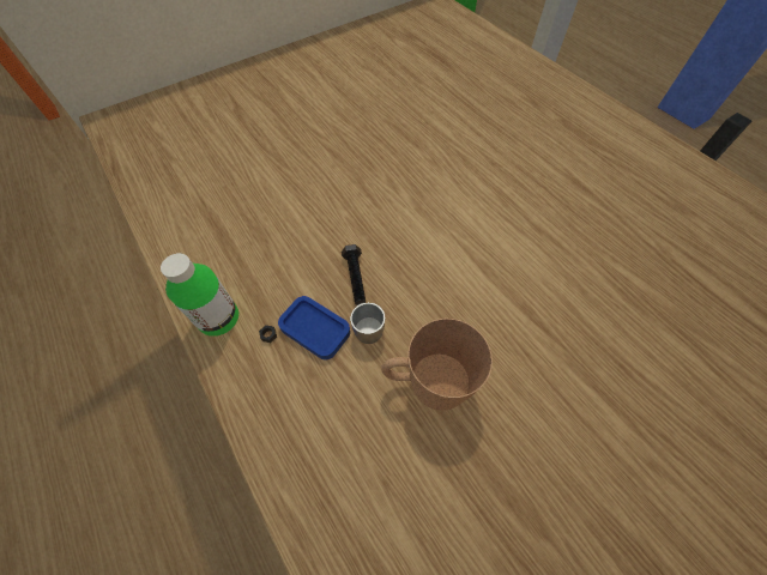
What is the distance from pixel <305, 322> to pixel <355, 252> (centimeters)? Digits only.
12
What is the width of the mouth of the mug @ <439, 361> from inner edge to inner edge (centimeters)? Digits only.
8
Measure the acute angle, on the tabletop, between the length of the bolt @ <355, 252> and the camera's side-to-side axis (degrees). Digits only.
79
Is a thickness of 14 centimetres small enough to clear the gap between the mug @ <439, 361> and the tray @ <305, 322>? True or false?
False
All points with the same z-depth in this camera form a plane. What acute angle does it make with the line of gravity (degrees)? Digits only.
59
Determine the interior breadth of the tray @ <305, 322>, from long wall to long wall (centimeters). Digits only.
4
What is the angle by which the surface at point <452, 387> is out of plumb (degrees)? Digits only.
90
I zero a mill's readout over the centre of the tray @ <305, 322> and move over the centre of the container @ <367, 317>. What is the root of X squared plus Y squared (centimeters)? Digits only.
7
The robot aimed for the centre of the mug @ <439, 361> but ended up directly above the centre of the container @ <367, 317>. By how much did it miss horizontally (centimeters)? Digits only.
11
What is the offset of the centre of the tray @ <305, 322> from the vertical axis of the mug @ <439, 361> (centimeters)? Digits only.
17
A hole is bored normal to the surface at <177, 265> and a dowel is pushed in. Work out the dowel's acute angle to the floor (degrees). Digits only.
90
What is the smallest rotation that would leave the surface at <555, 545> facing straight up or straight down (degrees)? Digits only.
0
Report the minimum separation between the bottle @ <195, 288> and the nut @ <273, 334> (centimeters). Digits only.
4
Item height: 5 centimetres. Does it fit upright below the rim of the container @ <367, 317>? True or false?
False
